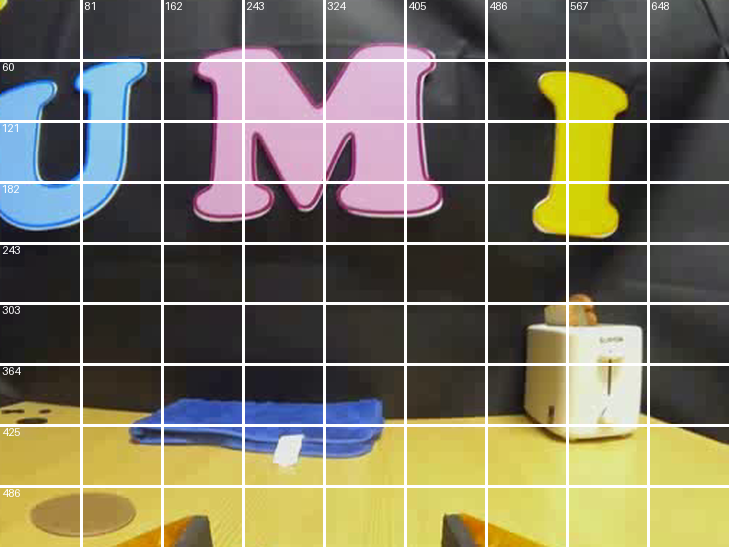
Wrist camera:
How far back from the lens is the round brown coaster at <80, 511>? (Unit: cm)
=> 29.1cm
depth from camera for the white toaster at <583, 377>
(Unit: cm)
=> 53.5cm
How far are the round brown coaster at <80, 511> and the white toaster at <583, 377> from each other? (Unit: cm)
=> 58.6cm
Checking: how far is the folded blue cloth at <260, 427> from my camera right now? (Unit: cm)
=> 59.8cm
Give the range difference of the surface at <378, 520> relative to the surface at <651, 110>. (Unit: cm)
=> -29.9cm
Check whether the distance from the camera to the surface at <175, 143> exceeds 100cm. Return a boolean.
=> False
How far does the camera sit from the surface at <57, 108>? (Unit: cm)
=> 59.4cm
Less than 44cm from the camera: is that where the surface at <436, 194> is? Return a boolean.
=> False
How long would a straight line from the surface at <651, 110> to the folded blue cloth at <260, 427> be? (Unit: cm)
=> 85.4cm
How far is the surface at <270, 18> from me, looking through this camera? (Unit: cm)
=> 64.5cm
